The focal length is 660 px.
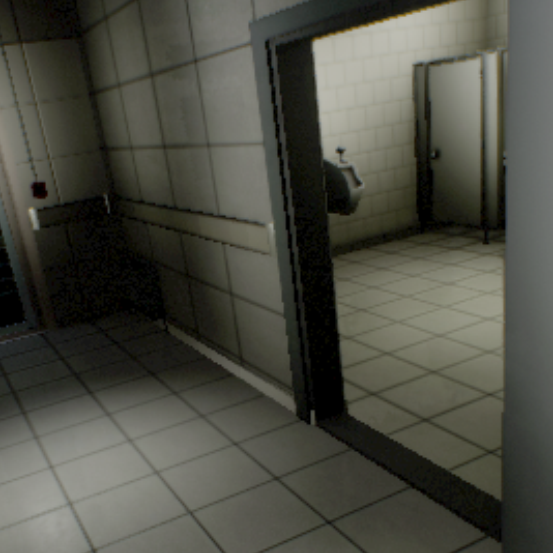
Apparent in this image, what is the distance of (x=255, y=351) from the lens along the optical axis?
4.49m

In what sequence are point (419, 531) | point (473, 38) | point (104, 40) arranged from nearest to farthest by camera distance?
point (419, 531), point (104, 40), point (473, 38)

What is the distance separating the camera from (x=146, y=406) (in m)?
4.49

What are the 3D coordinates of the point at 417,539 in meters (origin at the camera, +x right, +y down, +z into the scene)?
(0.61, 1.15, 2.76)

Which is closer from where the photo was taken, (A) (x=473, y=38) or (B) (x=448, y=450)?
(B) (x=448, y=450)

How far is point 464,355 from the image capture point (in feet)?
15.5

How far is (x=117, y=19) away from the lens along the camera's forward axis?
5367mm

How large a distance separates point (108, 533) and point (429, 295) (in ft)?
13.1

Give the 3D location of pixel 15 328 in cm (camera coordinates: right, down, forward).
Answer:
(-265, 56, 661)

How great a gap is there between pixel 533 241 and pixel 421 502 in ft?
4.93

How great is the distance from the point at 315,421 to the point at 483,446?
3.17 feet

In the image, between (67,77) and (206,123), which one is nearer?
(206,123)

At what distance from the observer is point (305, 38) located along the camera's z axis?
10.7ft

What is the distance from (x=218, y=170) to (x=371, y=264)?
3.57 m

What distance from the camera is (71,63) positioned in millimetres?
6447

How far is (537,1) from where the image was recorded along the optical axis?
1.95 meters

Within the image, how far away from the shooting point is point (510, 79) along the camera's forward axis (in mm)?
2109

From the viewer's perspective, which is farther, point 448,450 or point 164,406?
point 164,406

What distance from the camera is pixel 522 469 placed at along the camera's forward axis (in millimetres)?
2291

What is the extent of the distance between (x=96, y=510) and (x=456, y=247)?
5.64m

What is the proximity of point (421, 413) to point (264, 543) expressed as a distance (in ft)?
4.81

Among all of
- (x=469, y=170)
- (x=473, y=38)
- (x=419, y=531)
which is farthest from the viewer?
(x=473, y=38)

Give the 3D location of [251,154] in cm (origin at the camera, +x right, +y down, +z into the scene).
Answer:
(-15, -65, 392)
